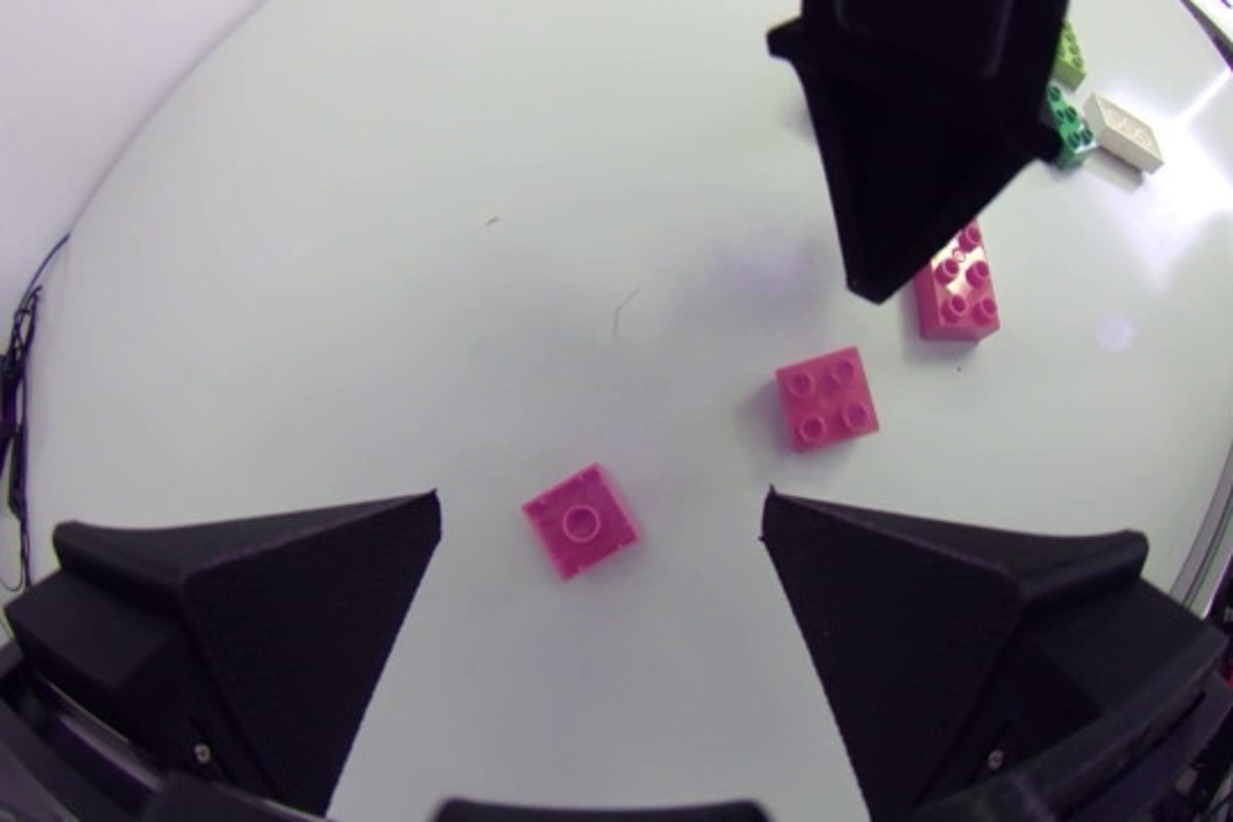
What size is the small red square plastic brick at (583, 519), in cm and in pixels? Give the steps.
Actual span ≈ 3.2 cm
Edge pixels: (541, 543), (619, 499)
Apparent span = √((619 − 541)² + (543 − 499)²) = 90 px
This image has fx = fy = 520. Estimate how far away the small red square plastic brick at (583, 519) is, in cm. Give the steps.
Distance = focal length × actual span / apparent span = 520 × 3.2 / 90 = 18.5 cm
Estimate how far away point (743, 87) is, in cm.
22.9
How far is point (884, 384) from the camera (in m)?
0.185
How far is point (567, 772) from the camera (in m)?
0.169
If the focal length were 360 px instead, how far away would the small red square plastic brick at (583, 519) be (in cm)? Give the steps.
Distance = focal length × actual span / apparent span = 360 × 3.2 / 90 = 12.8 cm
